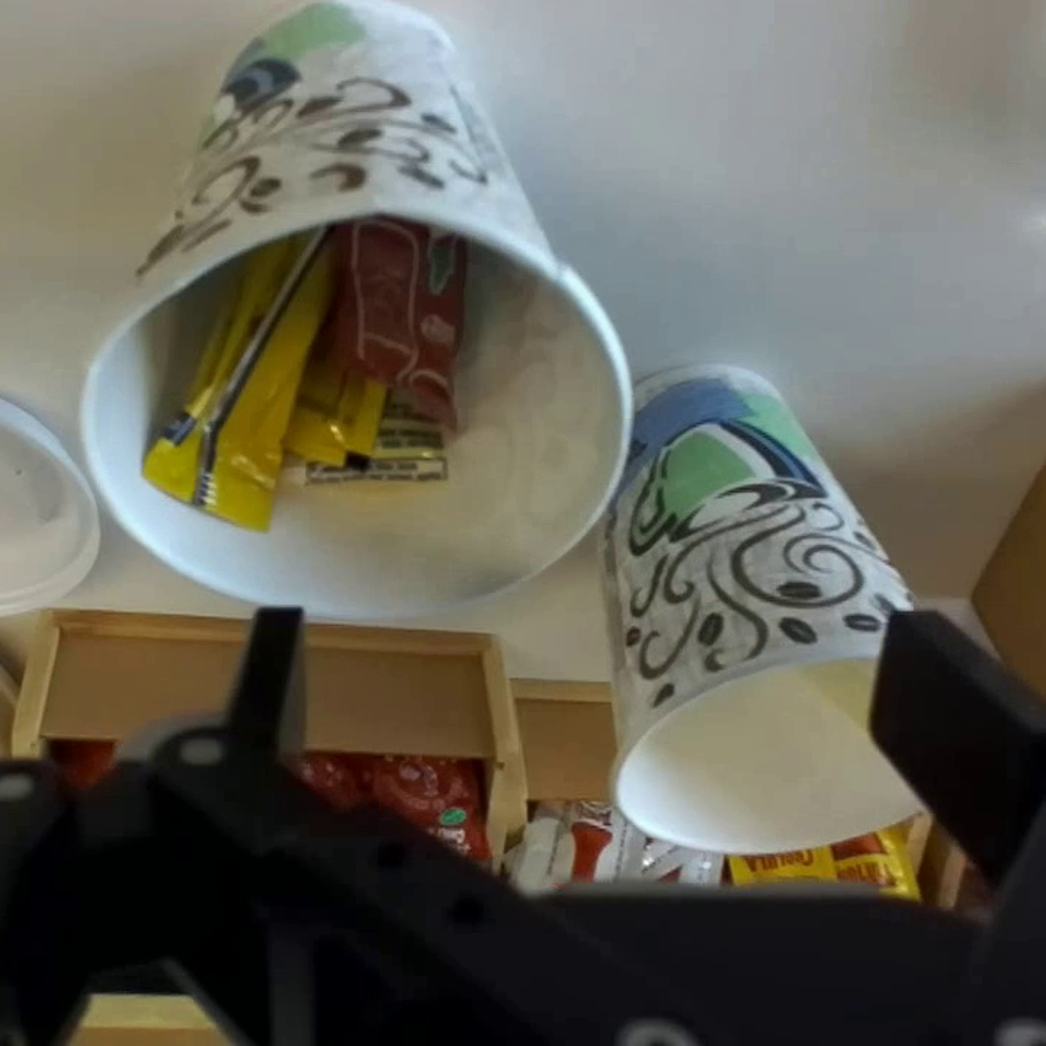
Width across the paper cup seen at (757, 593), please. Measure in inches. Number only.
2.6
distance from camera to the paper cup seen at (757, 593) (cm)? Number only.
22.8
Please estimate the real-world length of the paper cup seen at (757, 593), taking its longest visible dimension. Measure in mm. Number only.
126
